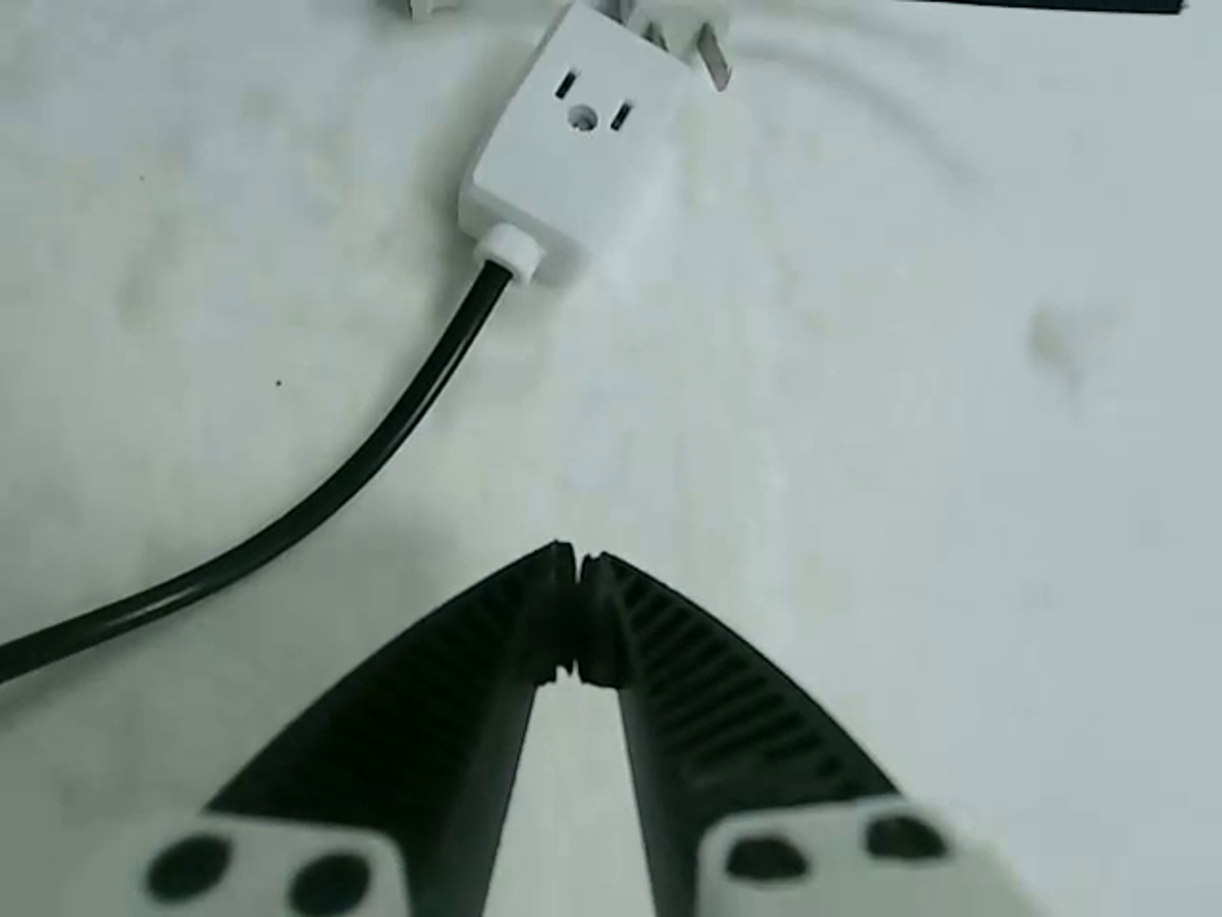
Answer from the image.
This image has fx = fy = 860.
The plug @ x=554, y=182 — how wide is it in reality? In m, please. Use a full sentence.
The breadth of the plug @ x=554, y=182 is about 0.029 m.
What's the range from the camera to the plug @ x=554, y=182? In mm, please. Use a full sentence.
Along the camera's viewing axis, the plug @ x=554, y=182 is 155 mm out.
